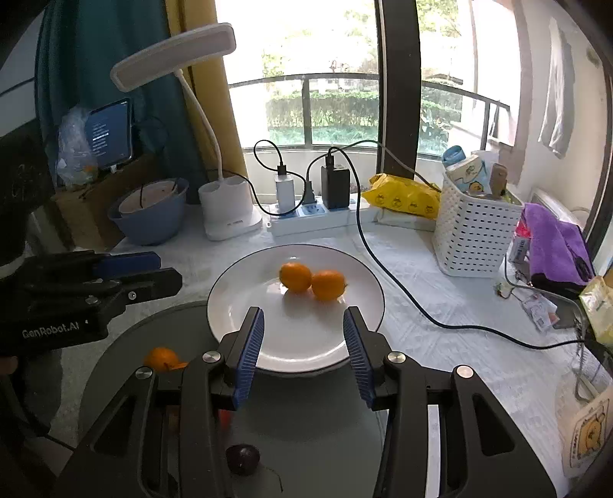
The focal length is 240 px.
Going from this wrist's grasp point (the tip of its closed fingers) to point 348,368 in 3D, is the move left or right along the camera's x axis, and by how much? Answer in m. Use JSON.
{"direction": "right", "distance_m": 0.040}

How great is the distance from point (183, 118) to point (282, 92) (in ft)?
5.102

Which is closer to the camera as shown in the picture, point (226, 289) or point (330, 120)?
point (226, 289)

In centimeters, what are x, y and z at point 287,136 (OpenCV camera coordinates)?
(-12.8, -93.0, 176.1)

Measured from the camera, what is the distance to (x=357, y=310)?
110 mm

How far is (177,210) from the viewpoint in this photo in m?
0.356

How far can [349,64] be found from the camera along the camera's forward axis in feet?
4.272

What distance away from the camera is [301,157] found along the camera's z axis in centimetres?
175.3

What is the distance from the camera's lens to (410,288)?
0.262 metres

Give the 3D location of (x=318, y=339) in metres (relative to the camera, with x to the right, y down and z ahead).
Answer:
(0.014, 0.084, 0.212)

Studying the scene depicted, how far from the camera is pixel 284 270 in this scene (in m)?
0.249

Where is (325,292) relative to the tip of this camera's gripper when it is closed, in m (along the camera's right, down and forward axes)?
(0.022, 0.007, 0.113)

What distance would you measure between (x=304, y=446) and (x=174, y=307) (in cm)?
21.6

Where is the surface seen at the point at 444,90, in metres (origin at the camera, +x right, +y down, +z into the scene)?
(1.140, -1.289, 1.313)

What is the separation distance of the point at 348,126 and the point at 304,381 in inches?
74.33

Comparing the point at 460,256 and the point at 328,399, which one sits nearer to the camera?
the point at 328,399

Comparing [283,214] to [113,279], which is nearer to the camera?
[113,279]

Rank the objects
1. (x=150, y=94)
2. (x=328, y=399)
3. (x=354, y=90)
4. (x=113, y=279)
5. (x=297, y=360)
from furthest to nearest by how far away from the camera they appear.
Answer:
(x=354, y=90) → (x=150, y=94) → (x=297, y=360) → (x=328, y=399) → (x=113, y=279)

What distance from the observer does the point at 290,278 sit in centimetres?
24.8

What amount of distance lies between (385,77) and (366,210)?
0.261 m

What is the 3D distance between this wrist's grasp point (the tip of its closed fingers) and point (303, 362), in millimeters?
86

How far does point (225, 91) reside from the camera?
0.313 m

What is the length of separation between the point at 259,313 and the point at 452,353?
0.656 ft

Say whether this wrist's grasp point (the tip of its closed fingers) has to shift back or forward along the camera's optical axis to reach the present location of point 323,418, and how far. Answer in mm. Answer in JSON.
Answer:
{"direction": "forward", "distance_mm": 25}

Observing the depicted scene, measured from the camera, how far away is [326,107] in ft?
5.224

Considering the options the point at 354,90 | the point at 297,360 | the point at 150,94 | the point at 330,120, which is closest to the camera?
the point at 297,360

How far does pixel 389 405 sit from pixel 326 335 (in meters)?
0.157
